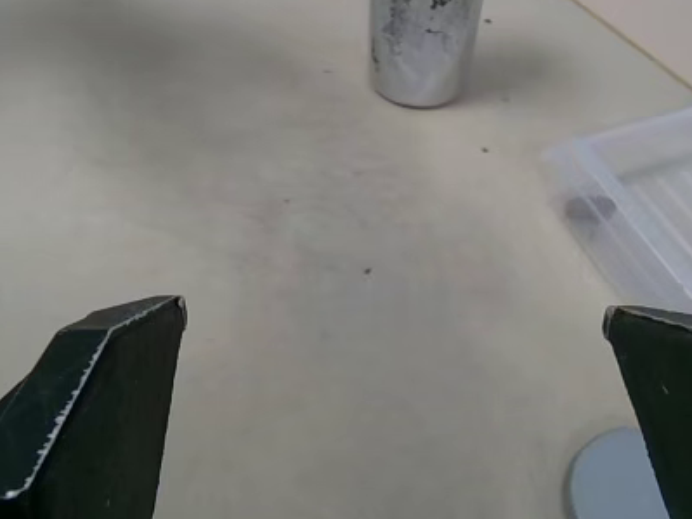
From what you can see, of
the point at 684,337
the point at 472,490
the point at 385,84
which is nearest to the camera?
the point at 684,337

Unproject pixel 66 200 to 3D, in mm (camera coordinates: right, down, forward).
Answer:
(-119, -25, 292)

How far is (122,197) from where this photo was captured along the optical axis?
294 mm

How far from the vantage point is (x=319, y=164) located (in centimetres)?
30.9

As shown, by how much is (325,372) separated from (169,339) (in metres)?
0.150

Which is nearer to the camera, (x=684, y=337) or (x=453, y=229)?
(x=684, y=337)

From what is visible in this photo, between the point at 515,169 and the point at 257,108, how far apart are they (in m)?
0.125

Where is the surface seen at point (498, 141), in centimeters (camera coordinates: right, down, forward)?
(7.0, -5.4, 31.7)

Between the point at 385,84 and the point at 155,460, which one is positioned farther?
the point at 385,84

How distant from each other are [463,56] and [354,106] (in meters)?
0.056

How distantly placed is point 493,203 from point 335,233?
0.228ft

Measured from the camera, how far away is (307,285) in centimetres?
26.9

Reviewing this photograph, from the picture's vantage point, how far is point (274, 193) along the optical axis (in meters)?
0.298

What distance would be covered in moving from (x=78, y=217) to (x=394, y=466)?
16.5 cm

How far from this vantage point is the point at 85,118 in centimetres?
32.2

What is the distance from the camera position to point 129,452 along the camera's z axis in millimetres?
78

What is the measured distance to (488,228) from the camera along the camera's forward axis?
288mm

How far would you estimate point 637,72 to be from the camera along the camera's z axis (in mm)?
350

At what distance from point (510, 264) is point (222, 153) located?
0.136 meters

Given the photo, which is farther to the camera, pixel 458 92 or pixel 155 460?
pixel 458 92

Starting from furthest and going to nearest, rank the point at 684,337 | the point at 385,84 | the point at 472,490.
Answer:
the point at 385,84
the point at 472,490
the point at 684,337

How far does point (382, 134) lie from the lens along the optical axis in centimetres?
32.1

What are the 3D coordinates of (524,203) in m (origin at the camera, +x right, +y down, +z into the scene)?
(0.077, -0.024, 0.296)
